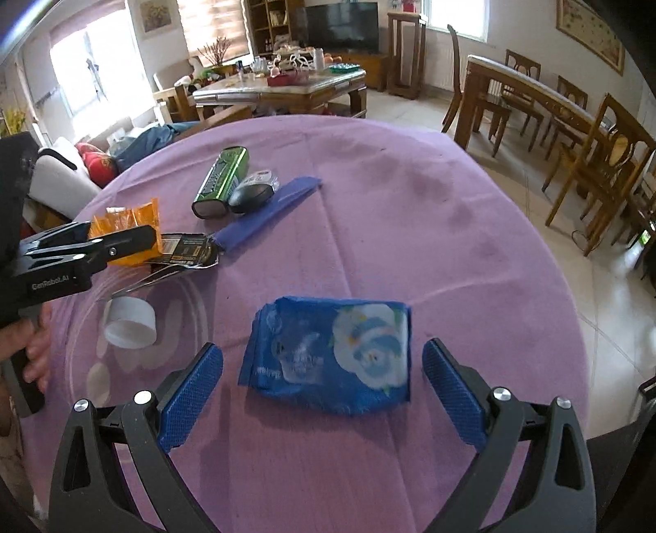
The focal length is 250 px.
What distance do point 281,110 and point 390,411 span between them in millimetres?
2005

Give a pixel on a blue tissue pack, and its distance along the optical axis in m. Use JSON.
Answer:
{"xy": [332, 352], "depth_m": 0.107}

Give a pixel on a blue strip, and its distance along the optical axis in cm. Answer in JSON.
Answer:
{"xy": [270, 213], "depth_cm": 18.2}

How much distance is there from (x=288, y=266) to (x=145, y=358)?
117 mm

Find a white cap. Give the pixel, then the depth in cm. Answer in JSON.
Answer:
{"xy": [131, 323], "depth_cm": 11.3}

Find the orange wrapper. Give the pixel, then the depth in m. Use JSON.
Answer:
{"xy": [143, 217], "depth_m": 0.149}

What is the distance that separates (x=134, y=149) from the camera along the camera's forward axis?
62.9 cm

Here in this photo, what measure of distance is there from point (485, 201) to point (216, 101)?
235.7cm

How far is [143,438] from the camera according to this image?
0.045 metres

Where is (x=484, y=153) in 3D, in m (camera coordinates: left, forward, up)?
(-1.294, 1.555, 0.963)

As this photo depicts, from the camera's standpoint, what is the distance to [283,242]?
17.1 centimetres

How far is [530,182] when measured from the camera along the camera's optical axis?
1356mm

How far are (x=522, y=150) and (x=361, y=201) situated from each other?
2640 mm

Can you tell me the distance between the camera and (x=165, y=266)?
15.9 centimetres

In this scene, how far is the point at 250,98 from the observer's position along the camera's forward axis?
58.30 inches

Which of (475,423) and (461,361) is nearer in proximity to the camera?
(475,423)

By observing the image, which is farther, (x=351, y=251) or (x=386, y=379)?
(x=351, y=251)

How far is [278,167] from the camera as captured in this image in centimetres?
22.4

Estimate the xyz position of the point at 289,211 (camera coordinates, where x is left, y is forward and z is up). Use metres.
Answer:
(0.026, 0.187, 0.048)

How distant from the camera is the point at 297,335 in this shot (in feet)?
0.369
